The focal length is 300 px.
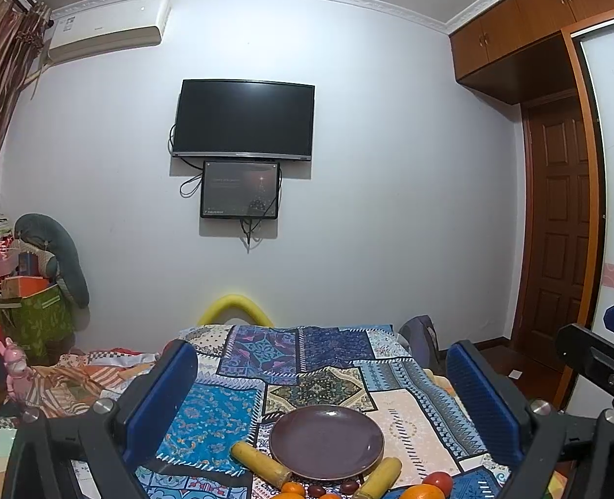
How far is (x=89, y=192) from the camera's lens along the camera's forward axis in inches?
52.24

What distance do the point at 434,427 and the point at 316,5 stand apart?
2.182 metres

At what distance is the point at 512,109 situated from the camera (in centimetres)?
184.9

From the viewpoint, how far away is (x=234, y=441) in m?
0.433

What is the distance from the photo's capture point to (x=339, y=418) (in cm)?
50.2

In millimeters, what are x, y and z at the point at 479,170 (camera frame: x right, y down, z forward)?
(1215, -573, 1831)

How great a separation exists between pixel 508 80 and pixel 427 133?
30.52 inches

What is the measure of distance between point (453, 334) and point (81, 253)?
2457mm

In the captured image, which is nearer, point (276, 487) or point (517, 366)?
point (276, 487)

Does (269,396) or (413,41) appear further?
(413,41)

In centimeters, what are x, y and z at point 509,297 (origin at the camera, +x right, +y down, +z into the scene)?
(163.6, 38.2, 202.1)

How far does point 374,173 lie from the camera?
1.665 meters

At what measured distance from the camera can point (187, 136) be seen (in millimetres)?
1365

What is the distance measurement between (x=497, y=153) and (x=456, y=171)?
1.611 feet

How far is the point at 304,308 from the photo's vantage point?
1.655 metres

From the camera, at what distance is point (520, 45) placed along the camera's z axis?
107.5cm

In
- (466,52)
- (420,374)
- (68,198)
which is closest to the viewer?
(420,374)
